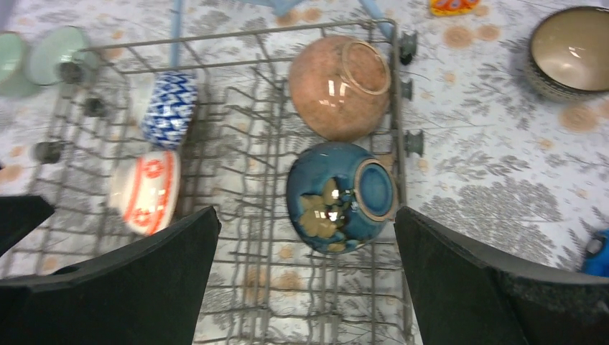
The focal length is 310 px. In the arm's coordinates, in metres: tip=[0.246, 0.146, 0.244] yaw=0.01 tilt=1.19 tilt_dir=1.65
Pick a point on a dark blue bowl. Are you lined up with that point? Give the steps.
Dark blue bowl: at (337, 198)
Spot straight below the gripper: (337, 243)
Offset right in the image ≈ 0.004 m
Offset up in the image ≈ 0.039 m
Image right, in the arm's axes = (cos(yaw), sin(yaw)) = (cos(0.01), sin(0.01)) = (1.000, 0.010)
Image up, in the arm's axes = (-sin(yaw), cos(yaw)) = (-0.010, 1.000)
Move = offset right × image right + offset up × image up = 0.004 × (1.000, 0.010) + 0.039 × (-0.010, 1.000) = (0.004, 0.039) m
New position = tip + move = (0.246, 0.146) + (0.004, 0.039) = (0.250, 0.185) m
Distance to move = √(0.004² + 0.039²) = 0.039 m
Lined up (within 0.02 m)? 0.039 ≥ 0.02, so no
